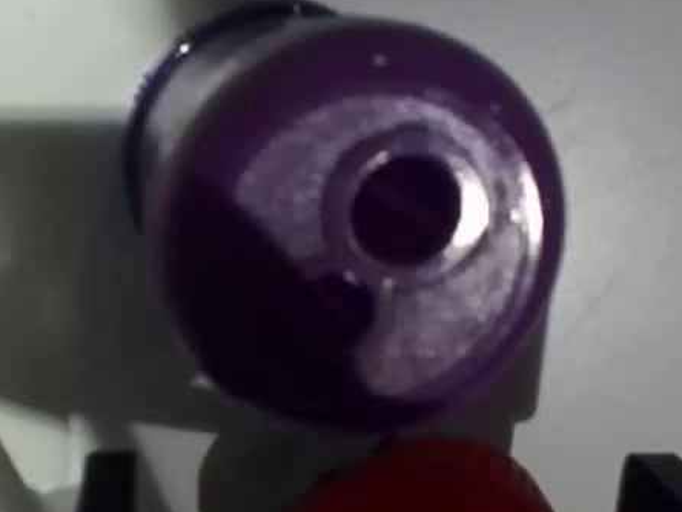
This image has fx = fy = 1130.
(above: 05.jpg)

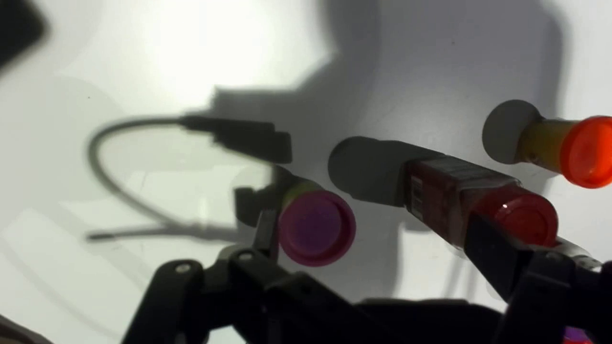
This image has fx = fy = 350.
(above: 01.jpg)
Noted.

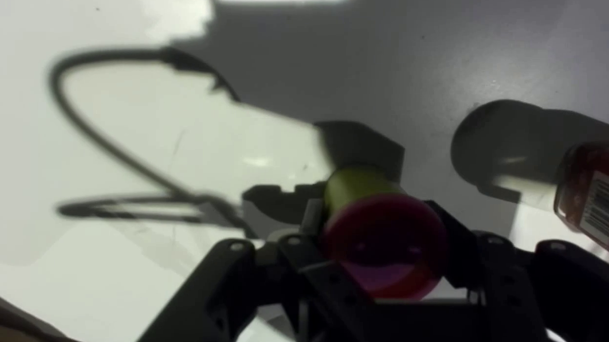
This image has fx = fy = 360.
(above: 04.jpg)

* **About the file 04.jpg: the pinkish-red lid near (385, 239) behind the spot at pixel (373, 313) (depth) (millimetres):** 52
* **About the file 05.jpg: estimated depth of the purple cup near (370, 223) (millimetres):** 119
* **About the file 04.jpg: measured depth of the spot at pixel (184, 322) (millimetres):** 86
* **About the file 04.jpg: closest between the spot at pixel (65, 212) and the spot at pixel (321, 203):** spot at pixel (321, 203)
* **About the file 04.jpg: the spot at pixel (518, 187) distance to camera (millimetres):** 191
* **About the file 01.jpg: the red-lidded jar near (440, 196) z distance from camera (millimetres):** 224
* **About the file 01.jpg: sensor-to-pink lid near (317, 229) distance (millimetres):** 228
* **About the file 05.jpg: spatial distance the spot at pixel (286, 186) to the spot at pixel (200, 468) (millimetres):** 84
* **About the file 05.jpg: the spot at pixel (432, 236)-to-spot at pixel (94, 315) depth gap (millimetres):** 53
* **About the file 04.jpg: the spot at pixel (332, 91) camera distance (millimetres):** 169
